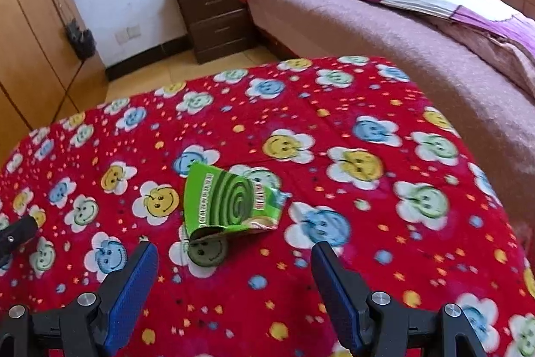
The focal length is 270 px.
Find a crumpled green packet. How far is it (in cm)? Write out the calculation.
Pixel: (230, 202)
Edges: (184, 197), (277, 225)
Apparent size = √((277 - 184)² + (225 - 197)²) = 97 px
True size ≈ 6.2 cm
Distance = focal length · true size / apparent size = 270 · 6.2 / 97 = 17.3 cm
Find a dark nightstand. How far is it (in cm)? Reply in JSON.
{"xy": [215, 11], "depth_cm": 135.3}
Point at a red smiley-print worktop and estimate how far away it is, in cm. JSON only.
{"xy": [371, 123], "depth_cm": 19.3}
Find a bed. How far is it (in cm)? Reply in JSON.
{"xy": [393, 7], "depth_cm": 66.9}
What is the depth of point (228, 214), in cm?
16.4
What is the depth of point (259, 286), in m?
0.14
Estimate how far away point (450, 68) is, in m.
0.41
